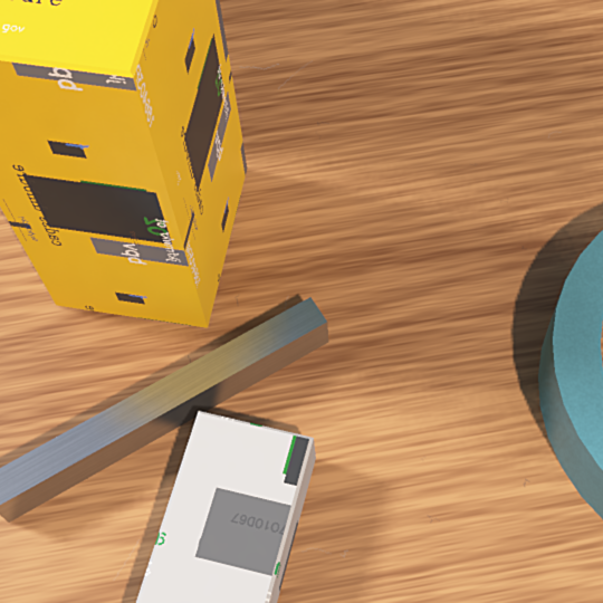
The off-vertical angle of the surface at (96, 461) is 0°.
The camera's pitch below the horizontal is 63°.
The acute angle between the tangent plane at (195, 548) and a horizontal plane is 0°.
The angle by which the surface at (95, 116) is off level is 90°.
